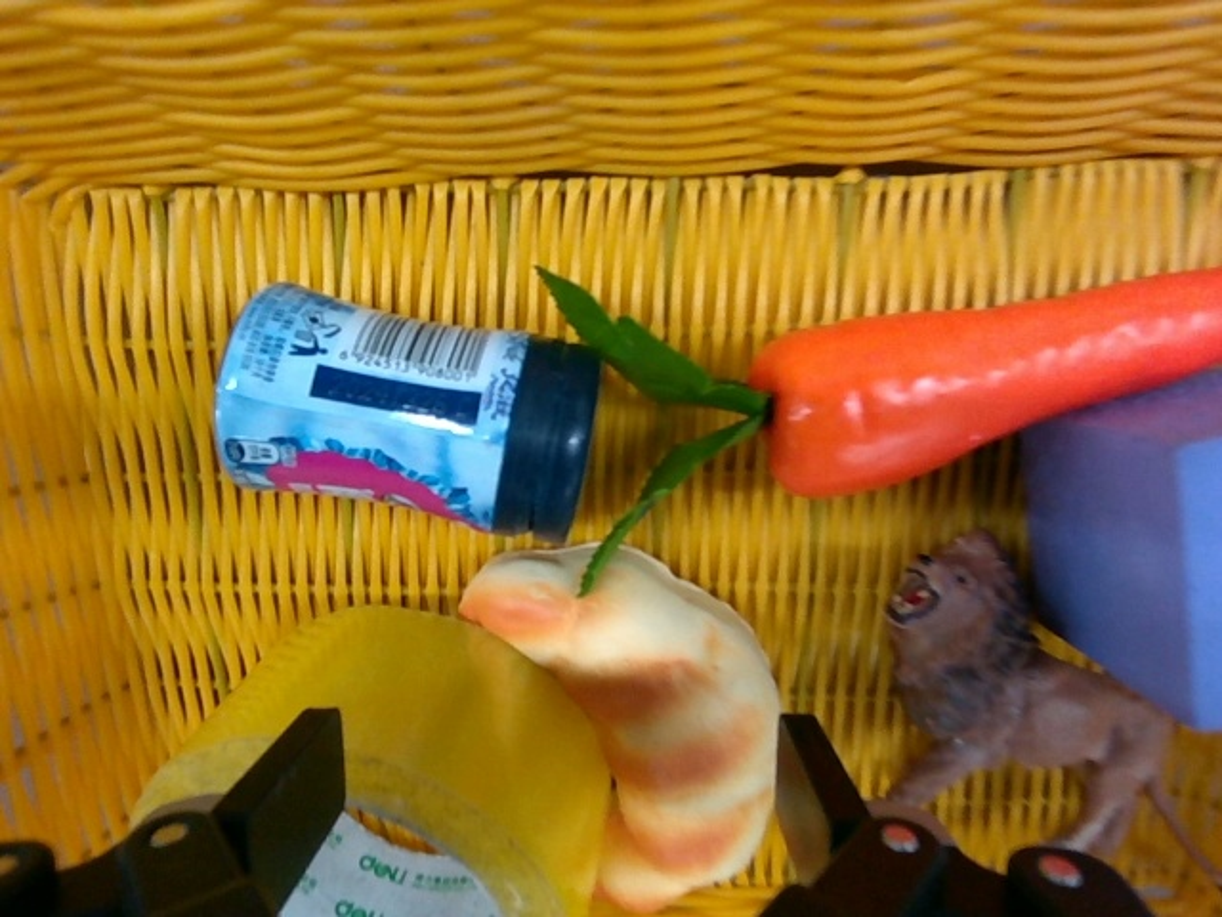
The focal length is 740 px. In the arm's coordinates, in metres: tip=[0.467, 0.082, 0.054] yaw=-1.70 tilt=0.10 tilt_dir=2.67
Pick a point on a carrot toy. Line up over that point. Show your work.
Carrot toy: at (863, 402)
Going straight down, the gripper lands at: (575, 679)
Gap right in the image ≈ 0.068 m
Gap up in the image ≈ 0.070 m
Image right, in the arm's axes = (cos(yaw), sin(yaw)) = (cos(-1.70), sin(-1.70)) = (-0.129, -0.992)
Image up, in the arm's axes = (-sin(yaw), cos(yaw)) = (0.992, -0.129)
Move = gap right * image right + gap up * image up = 0.068 * (-0.129, -0.992) + 0.070 * (0.992, -0.129) = (0.061, -0.076) m
Target = tip + move = (0.467, 0.082) + (0.061, -0.076) = (0.528, 0.006) m
Distance to move = sqrt(0.061^2 + (-0.076)^2) = 0.097 m
Lined up to begin with (within 0.02 m)? 0.097 >= 0.02, so no
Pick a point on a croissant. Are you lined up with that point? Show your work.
Croissant: at (669, 673)
Going straight down, the gripper lands at: (575, 679)
Gap right in the image ≈ 0.024 m
Gap up in the image ≈ 0.003 m
Image right, in the arm's axes = (cos(yaw), sin(yaw)) = (cos(-1.70), sin(-1.70)) = (-0.129, -0.992)
Image up, in the arm's axes = (-sin(yaw), cos(yaw)) = (0.992, -0.129)
Move = gap right * image right + gap up * image up = 0.024 * (-0.129, -0.992) + 0.003 * (0.992, -0.129) = (0.000, -0.024) m
Target = tip + move = (0.467, 0.082) + (0.000, -0.024) = (0.467, 0.058) m
Distance to move = sqrt(0.000^2 + (-0.024)^2) = 0.024 m
Lined up (within 0.02 m)? 0.024 >= 0.02, so no
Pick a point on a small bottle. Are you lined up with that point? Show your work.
Small bottle: at (464, 425)
Going straight down, the gripper lands at: (575, 679)
Gap right in the image ≈ -0.020 m
Gap up in the image ≈ 0.067 m
Image right, in the arm's axes = (cos(yaw), sin(yaw)) = (cos(-1.70), sin(-1.70)) = (-0.129, -0.992)
Image up, in the arm's axes = (-sin(yaw), cos(yaw)) = (0.992, -0.129)
Move = gap right * image right + gap up * image up = -0.020 * (-0.129, -0.992) + 0.067 * (0.992, -0.129) = (0.069, 0.011) m
Target = tip + move = (0.467, 0.082) + (0.069, 0.011) = (0.536, 0.093) m
Distance to move = sqrt(0.069^2 + 0.011^2) = 0.070 m
Lined up (within 0.02 m)? 0.070 >= 0.02, so no
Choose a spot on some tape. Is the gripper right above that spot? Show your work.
Tape: at (468, 749)
Going straight down, the gripper lands at: (575, 679)
Gap right in the image ≈ -0.022 m
Gap up in the image ≈ -0.004 m
Image right, in the arm's axes = (cos(yaw), sin(yaw)) = (cos(-1.70), sin(-1.70)) = (-0.129, -0.992)
Image up, in the arm's axes = (-sin(yaw), cos(yaw)) = (0.992, -0.129)
Move = gap right * image right + gap up * image up = -0.022 * (-0.129, -0.992) + (-0.004) * (0.992, -0.129) = (-0.001, 0.022) m
Target = tip + move = (0.467, 0.082) + (-0.001, 0.022) = (0.466, 0.104) m
Distance to move = sqrt((-0.001)^2 + 0.022^2) = 0.022 m
Lined up (within 0.02 m)? 0.022 >= 0.02, so no
